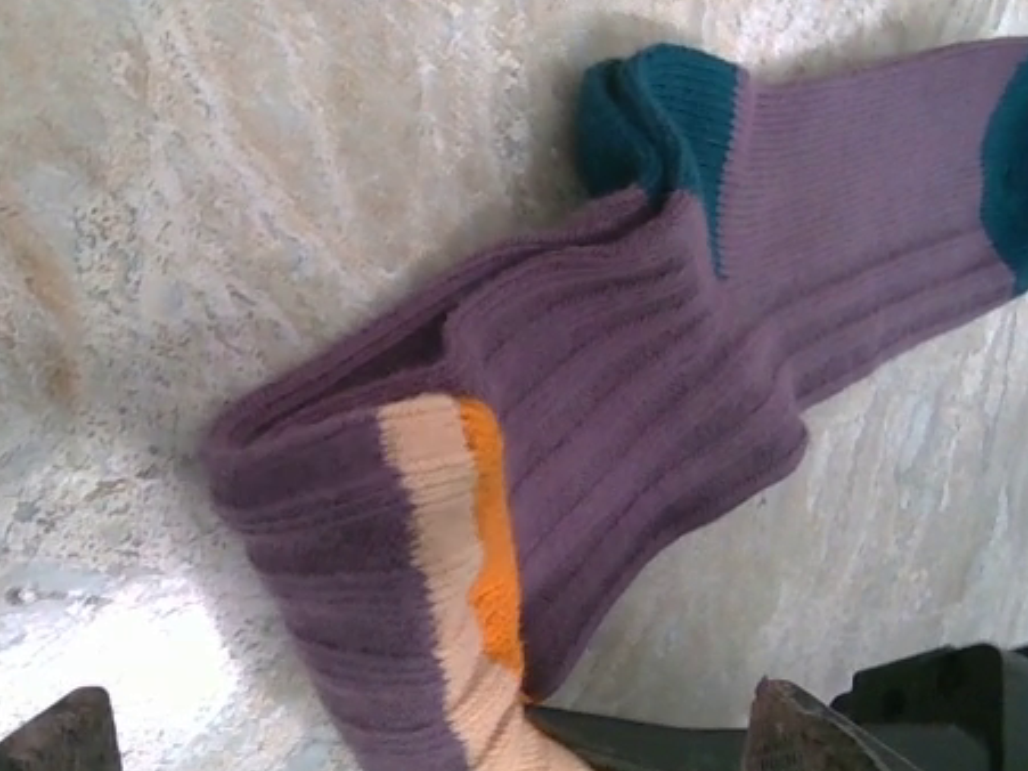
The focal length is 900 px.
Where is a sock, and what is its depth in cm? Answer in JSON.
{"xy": [908, 192], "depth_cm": 22.5}
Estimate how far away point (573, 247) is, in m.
0.158
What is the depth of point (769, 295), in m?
0.201
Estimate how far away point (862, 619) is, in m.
0.272
